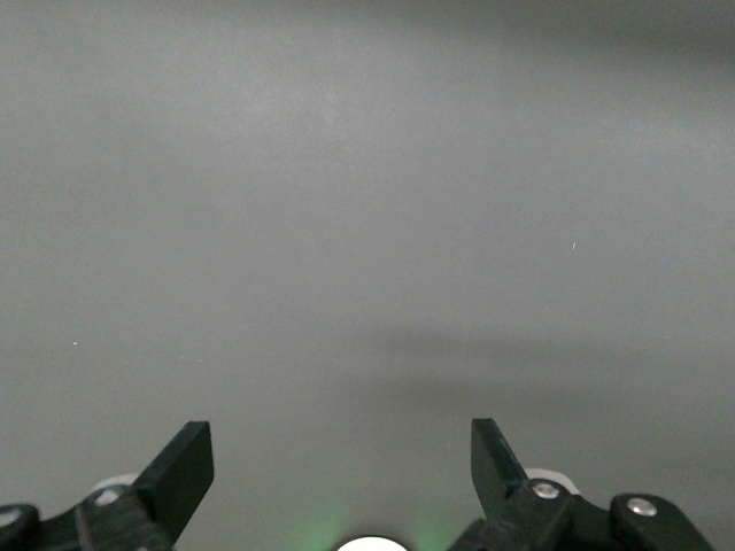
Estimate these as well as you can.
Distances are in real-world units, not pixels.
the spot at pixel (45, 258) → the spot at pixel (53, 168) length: 129 mm
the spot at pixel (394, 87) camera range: 579 mm
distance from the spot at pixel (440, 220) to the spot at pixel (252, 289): 280 mm
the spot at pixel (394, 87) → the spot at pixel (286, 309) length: 334 mm
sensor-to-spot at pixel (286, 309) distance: 633 mm
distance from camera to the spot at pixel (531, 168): 591 mm
